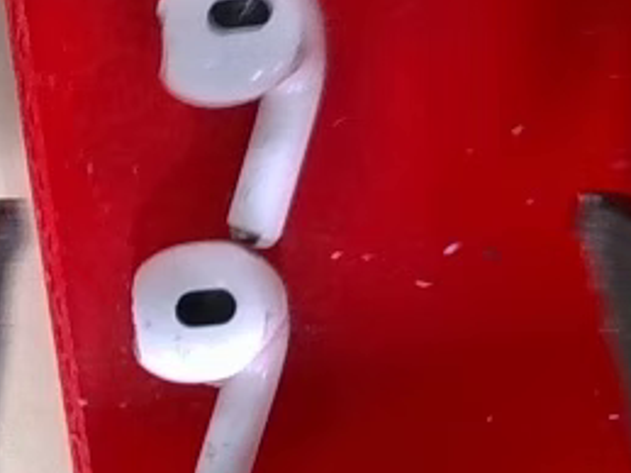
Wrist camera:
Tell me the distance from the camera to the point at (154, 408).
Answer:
Maybe 129 millimeters.
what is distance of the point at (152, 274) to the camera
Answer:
It's roughly 123 millimeters from the lens.
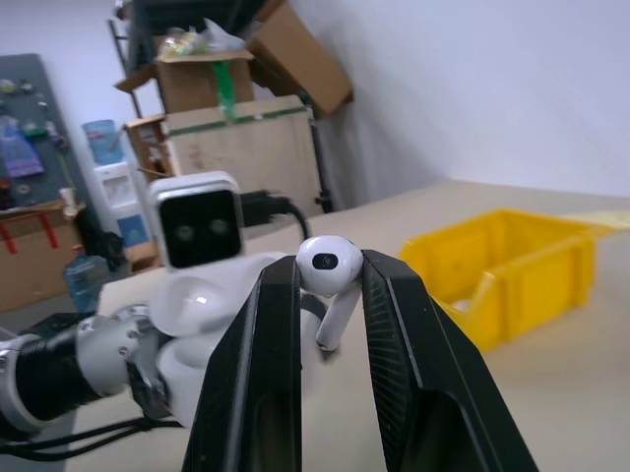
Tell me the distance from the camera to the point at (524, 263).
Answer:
Maybe 304 millimeters.
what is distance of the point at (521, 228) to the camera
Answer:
It's roughly 416 millimeters from the lens.
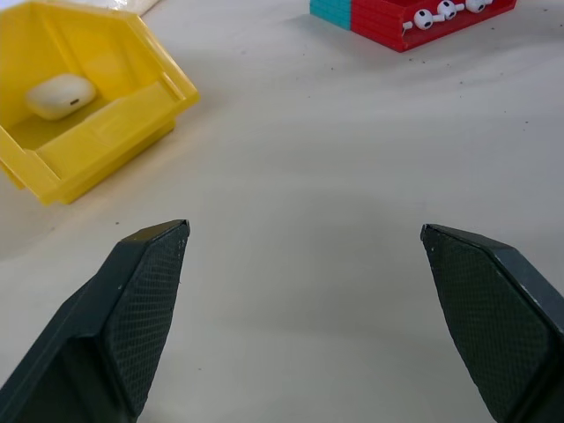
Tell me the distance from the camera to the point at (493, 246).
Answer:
Maybe 75 millimeters.
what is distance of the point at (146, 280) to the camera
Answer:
It's roughly 70 millimeters from the lens.
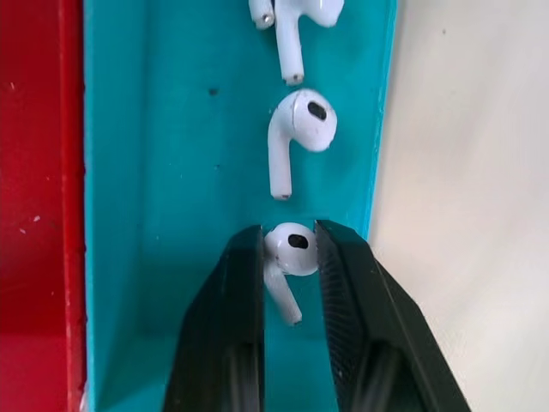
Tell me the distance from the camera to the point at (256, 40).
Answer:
Maybe 102 millimeters.
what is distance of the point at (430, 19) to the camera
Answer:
It's roughly 110 millimeters from the lens.
